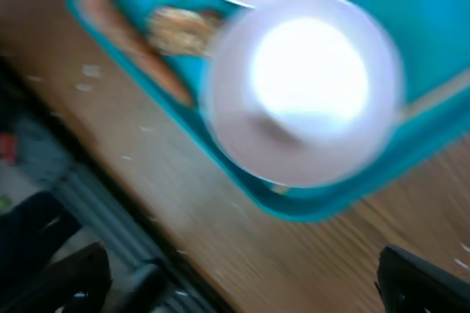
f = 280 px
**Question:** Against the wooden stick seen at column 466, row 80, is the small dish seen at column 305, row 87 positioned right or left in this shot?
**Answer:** left

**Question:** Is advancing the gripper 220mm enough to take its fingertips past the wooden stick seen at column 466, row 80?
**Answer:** yes

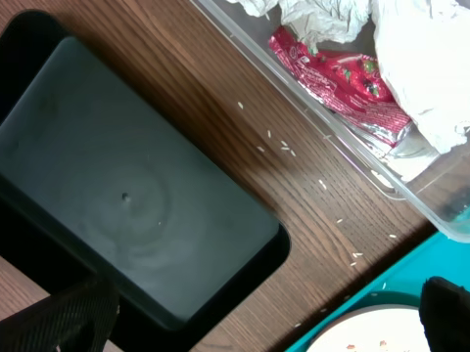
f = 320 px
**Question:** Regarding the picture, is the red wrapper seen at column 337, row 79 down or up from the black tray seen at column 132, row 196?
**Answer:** up

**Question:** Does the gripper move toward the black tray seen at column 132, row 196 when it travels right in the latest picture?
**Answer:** no

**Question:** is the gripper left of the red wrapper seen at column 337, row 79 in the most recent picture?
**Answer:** yes

